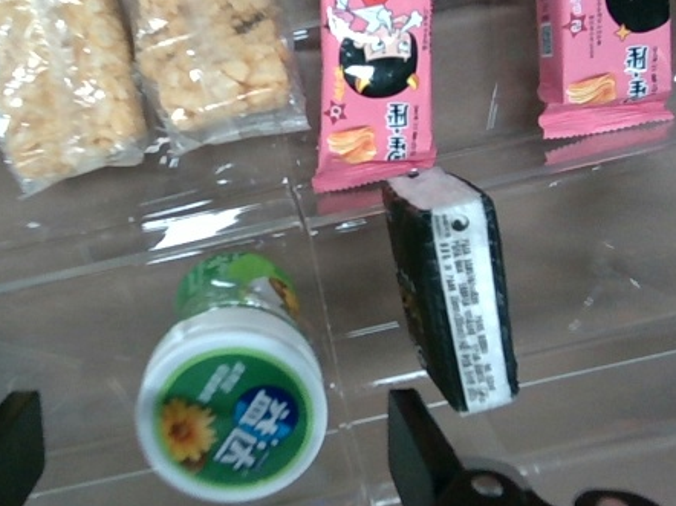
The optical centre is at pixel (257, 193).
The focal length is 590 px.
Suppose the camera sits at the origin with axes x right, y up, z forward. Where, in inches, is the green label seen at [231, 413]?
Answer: (-0.3, -2.4, 6.5)
